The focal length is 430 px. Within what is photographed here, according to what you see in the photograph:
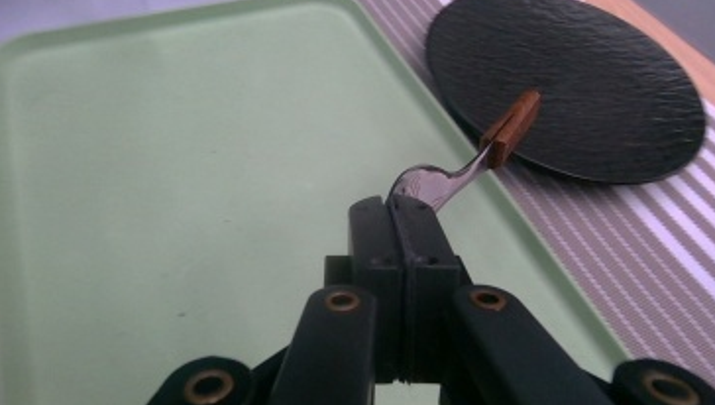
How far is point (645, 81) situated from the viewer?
0.338 metres

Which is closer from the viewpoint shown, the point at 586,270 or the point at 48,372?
the point at 48,372

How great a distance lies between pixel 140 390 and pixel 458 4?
0.358 metres

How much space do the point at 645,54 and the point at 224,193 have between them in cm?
35.3

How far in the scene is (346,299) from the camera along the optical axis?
0.246 feet

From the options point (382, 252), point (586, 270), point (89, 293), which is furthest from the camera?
point (586, 270)

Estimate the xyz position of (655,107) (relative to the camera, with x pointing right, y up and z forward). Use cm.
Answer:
(22.2, 7.1, 32.2)

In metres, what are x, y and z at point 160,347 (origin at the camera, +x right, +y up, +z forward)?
(-0.091, -0.067, 0.193)

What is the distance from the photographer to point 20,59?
279mm

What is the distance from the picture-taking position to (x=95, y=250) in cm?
21.5

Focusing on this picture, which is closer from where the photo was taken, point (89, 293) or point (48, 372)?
point (48, 372)

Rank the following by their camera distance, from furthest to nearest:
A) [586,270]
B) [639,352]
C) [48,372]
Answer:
1. [586,270]
2. [639,352]
3. [48,372]

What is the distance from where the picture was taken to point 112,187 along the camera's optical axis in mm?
236

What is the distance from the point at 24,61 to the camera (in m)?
0.280

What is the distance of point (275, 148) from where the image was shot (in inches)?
10.48

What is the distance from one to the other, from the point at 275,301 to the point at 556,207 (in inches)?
7.17

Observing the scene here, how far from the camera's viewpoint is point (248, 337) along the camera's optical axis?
0.201 meters

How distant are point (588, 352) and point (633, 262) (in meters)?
0.073

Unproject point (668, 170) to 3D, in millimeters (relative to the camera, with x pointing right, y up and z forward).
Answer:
(201, 21, 278)

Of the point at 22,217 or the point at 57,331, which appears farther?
the point at 22,217

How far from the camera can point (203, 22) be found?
1.062 feet

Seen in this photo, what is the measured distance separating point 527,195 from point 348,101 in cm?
13.4

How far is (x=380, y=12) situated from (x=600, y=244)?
249 mm
